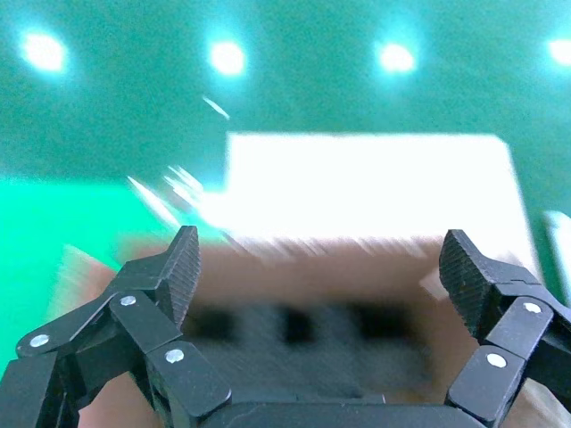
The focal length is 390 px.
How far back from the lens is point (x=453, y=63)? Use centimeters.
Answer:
That's 57.8 centimeters.
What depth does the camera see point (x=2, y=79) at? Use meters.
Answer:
Around 0.624 meters.
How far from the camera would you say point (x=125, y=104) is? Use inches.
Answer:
It's roughly 23.3 inches from the lens.
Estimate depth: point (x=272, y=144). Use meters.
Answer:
0.550 meters, roughly.
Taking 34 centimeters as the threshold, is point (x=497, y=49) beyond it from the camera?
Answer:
yes
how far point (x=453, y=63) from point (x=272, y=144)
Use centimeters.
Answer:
Best guess: 30.2 centimeters.
